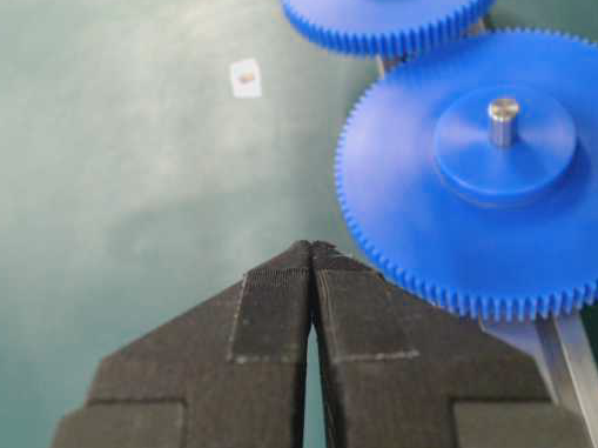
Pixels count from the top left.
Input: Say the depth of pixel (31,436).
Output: approximately 0.366 metres
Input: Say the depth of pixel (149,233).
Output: approximately 0.415 metres
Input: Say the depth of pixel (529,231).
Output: approximately 0.305 metres
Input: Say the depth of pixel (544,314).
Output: approximately 0.291 metres
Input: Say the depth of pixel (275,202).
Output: approximately 0.408 metres
